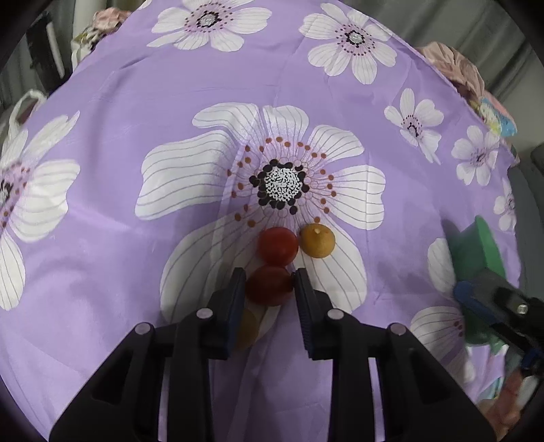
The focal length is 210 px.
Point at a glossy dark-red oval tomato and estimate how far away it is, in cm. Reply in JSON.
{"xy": [278, 243], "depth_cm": 13.3}
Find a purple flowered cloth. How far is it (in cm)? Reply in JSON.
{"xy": [212, 123], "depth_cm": 16.2}
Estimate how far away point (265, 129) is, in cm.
17.7
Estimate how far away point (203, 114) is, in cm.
17.9
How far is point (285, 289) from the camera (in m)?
0.12
